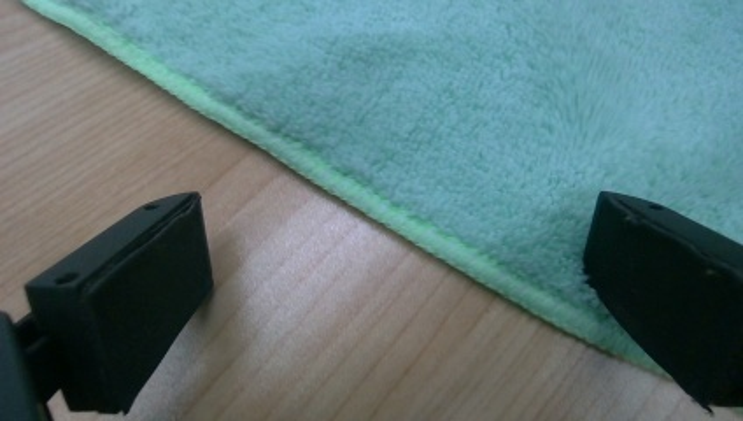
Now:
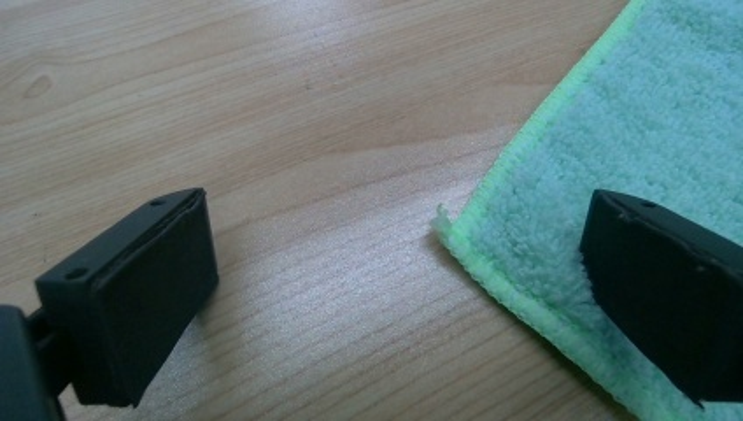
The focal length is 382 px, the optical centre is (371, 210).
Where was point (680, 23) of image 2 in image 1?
out of view
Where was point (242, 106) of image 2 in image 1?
out of view
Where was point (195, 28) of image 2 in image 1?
out of view
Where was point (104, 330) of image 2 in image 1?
on the gripper
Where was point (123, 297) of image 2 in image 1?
on the gripper
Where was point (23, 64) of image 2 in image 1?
out of view
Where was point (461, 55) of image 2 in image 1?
out of view
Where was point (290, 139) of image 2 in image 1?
out of view
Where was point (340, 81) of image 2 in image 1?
out of view
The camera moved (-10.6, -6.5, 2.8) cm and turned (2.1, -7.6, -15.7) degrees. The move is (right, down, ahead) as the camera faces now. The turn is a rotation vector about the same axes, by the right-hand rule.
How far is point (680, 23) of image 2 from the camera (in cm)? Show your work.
Same point in image 1: out of view, so can't triangulate
Depth by eye ≈ 12.0 cm
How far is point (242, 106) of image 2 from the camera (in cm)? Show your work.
Same point in image 1: out of view, so can't triangulate
Depth by eye ≈ 11.7 cm
